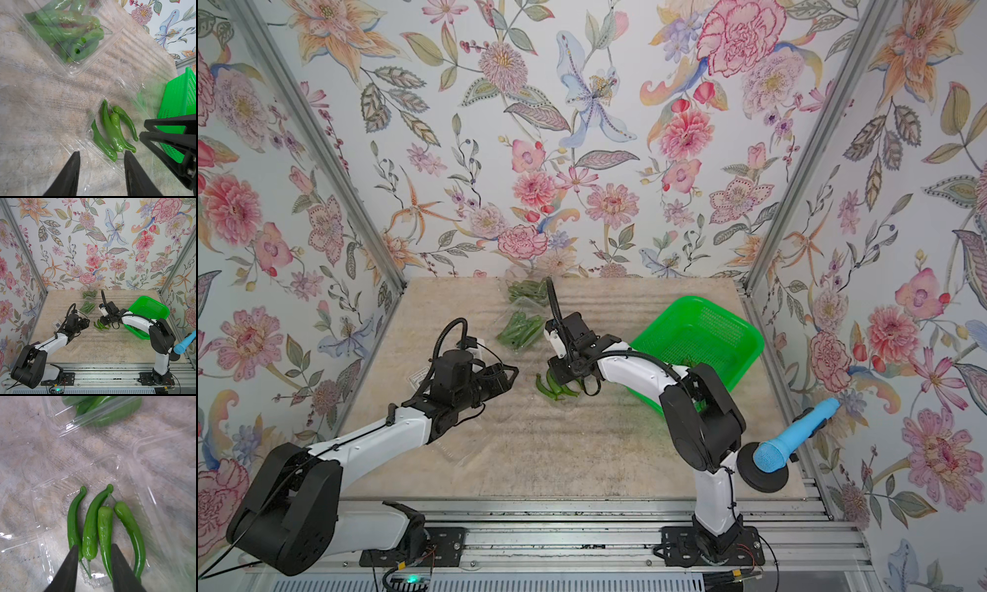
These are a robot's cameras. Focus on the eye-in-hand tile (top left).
**Tell me the gap between the fingertips and the basket at (181, 98).**
343 mm

